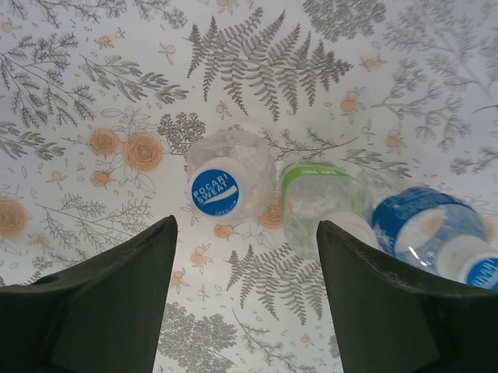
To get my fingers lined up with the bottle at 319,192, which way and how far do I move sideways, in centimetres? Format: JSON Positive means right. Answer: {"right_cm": 4.9}
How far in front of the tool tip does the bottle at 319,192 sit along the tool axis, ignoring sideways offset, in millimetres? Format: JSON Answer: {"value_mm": 51}
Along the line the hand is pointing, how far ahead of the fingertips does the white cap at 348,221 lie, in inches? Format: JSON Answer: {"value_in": 0.4}
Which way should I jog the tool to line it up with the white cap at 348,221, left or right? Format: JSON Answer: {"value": "right"}
